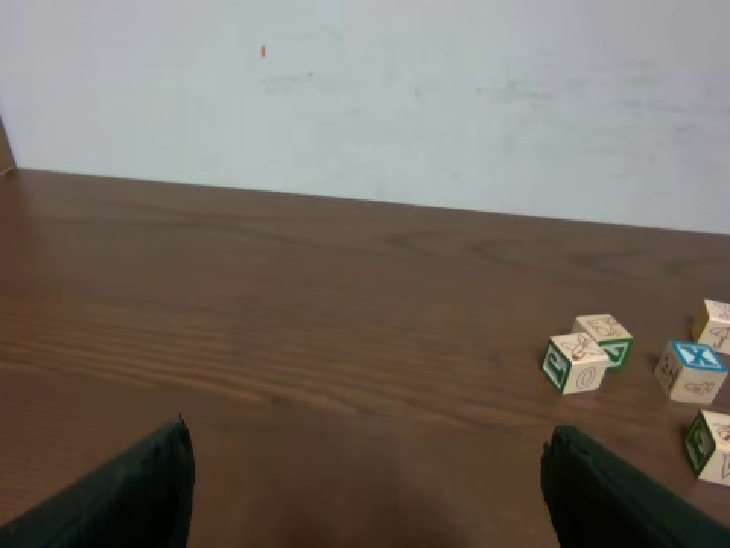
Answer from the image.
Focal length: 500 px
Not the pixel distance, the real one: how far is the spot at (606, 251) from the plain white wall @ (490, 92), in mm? ~213 millimeters
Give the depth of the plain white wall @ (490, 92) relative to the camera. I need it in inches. ~20.9 inches
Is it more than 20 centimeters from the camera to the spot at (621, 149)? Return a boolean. true
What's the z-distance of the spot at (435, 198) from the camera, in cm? ~60.4 centimeters
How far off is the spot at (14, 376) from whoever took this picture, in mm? ~331 millimeters
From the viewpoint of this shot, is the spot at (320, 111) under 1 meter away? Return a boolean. true
